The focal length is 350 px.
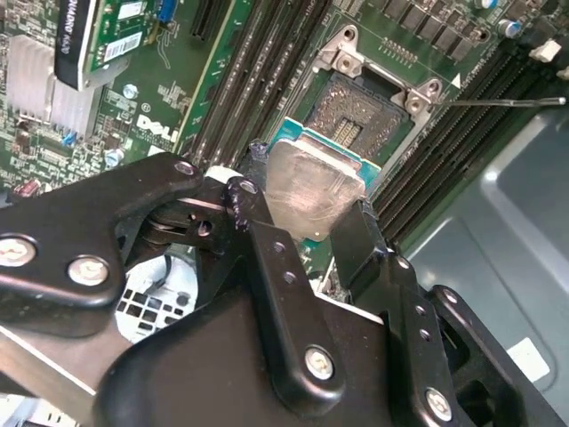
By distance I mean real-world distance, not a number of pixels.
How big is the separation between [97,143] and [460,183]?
9.16 inches

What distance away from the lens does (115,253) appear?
0.217ft

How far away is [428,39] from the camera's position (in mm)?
178

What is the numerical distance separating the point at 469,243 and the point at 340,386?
18.3cm

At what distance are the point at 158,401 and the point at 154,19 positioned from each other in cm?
16.8

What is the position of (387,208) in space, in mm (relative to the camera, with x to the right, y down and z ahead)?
(71, -2, 239)

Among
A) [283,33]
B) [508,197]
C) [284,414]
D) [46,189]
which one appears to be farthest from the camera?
[46,189]

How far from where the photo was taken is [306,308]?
0.237 feet

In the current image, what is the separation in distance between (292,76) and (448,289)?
0.440 feet

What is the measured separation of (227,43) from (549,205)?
180mm

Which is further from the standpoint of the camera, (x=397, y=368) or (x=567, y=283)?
(x=567, y=283)

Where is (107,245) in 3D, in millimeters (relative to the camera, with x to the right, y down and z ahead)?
(-33, 6, 66)

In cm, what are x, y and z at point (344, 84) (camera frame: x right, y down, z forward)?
(3.4, -6.9, 19.1)

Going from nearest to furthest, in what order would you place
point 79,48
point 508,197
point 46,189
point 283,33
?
point 79,48
point 283,33
point 508,197
point 46,189

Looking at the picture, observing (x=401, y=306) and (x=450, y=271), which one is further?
(x=450, y=271)

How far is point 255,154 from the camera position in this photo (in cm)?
13.4

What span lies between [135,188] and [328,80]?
138 millimetres

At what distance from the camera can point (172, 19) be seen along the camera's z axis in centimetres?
17.8

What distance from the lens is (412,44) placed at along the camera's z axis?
0.18 meters

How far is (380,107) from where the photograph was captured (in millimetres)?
198

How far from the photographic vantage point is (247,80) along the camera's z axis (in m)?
0.19

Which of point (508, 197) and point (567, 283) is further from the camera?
point (508, 197)

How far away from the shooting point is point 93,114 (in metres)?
0.20
